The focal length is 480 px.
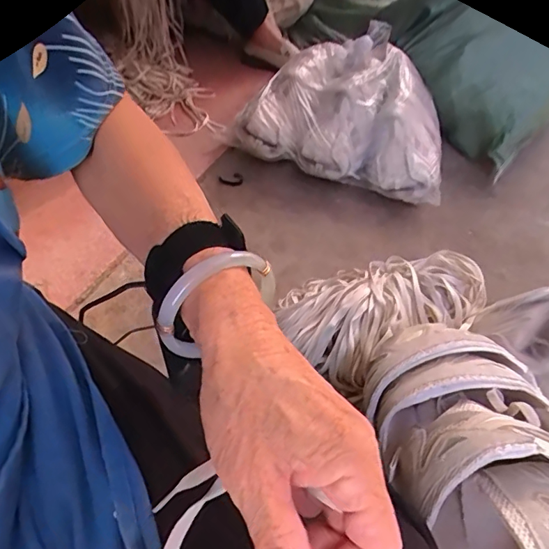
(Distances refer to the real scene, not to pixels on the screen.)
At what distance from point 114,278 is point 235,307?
0.771 meters

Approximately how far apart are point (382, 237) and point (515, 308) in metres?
0.542

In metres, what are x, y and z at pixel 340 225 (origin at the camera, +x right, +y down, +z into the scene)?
(0.144, -0.108, 1.043)

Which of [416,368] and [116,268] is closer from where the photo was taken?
[416,368]

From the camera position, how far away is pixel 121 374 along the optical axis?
0.337 m

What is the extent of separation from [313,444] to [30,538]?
0.682ft

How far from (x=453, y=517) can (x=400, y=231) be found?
70.0cm

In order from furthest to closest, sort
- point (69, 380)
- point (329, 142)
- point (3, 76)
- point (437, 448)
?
point (329, 142) > point (437, 448) > point (69, 380) > point (3, 76)

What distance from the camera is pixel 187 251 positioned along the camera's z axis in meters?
0.242

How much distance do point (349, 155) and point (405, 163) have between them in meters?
0.131

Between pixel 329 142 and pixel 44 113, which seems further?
pixel 329 142

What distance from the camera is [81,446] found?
29.3 centimetres

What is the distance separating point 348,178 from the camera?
1.107 meters

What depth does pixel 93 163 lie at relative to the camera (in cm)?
29.6

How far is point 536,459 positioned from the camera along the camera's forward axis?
387mm

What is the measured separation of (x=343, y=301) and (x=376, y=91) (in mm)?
756

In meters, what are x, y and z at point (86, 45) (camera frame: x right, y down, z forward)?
(-0.108, -0.131, 0.272)

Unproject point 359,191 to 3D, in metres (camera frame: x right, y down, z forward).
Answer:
(0.200, -0.195, 1.117)

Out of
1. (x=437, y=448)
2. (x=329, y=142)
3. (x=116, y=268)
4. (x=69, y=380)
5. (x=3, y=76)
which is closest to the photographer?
(x=3, y=76)

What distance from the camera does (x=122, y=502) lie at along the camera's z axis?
28.1 centimetres

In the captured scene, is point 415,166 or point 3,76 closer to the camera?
point 3,76

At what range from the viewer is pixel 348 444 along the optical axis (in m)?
0.191

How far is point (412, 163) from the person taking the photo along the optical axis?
1.089 m
